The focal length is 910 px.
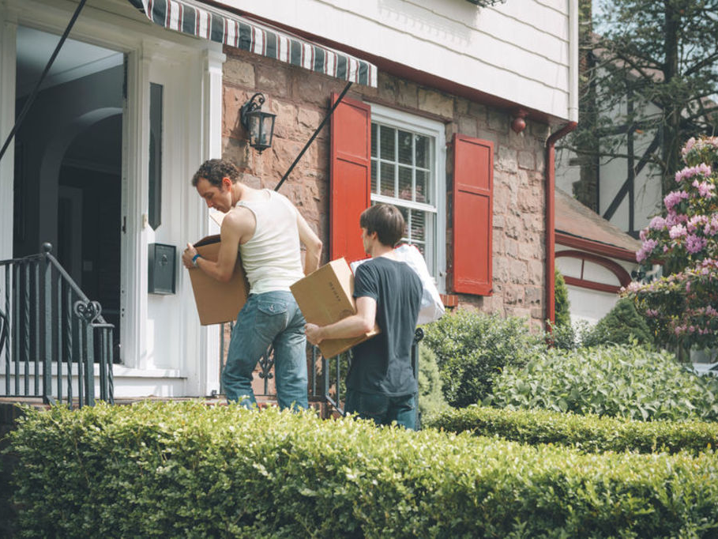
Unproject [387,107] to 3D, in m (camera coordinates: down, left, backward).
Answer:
(-1.52, -0.27, -8.56)

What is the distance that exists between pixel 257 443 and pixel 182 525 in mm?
536

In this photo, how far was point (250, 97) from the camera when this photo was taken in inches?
285

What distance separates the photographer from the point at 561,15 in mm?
10224

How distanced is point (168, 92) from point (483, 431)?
3404 millimetres

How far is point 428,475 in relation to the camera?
310cm

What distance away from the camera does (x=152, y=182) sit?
6.69 metres

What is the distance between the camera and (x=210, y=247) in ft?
16.4

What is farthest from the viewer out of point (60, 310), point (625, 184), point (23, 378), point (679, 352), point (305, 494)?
point (625, 184)

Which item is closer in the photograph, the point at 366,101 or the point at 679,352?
the point at 366,101

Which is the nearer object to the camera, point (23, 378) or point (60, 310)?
point (60, 310)

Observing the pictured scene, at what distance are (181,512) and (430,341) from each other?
4.61m

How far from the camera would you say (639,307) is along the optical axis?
1021 centimetres

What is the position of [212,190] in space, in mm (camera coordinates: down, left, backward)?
(-434, 798, -4961)

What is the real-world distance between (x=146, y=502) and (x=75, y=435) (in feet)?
2.00

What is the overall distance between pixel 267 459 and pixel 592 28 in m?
19.3

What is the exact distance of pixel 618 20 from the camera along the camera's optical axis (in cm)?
2010

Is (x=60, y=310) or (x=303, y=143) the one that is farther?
(x=303, y=143)

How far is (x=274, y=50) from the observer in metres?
5.80

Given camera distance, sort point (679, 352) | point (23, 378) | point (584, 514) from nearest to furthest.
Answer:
point (584, 514)
point (23, 378)
point (679, 352)

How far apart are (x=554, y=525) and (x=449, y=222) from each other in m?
6.40

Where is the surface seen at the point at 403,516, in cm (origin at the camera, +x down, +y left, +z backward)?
(83, -15, -306)

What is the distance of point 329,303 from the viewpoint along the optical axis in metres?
4.25
